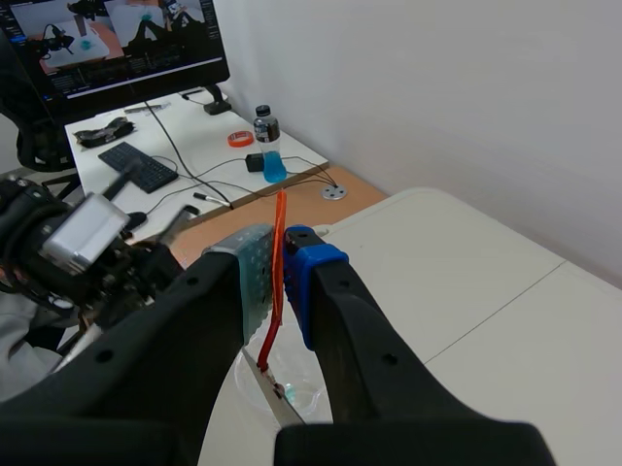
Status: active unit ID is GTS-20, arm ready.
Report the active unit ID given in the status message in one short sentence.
The active unit ID is GTS-20.
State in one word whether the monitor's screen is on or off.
On
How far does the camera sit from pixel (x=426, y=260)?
about 54.9 cm
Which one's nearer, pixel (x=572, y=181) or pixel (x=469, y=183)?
pixel (x=572, y=181)
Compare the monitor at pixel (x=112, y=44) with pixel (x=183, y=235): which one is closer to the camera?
pixel (x=183, y=235)
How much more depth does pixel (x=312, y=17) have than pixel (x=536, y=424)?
about 62.3 cm
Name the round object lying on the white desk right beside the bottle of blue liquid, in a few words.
A roll of orange-red tape
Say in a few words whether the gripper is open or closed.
Closed on an orange-red object
